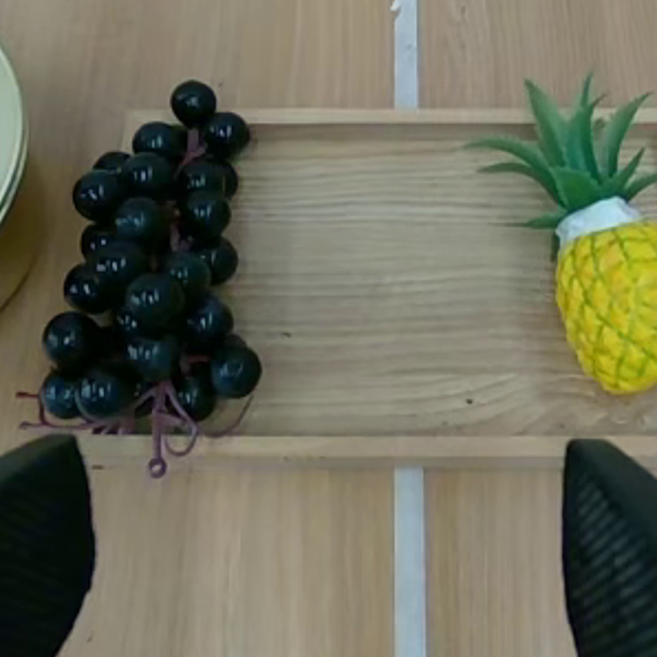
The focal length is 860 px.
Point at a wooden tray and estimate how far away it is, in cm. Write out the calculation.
Location: (389, 296)
Edge pixels: (452, 110), (454, 463)
Size in pixels = √((454 - 452)² + (463 - 110)²) = 353 px
Real size ≈ 15.9 cm
Distance from the camera = focal length · real size / size in pixels = 860 · 15.9 / 353 = 38.7 cm
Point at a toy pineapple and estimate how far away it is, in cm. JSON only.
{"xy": [640, 307], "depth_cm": 31.3}
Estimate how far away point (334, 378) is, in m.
0.361
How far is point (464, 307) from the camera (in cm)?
37.3
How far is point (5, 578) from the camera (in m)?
0.094
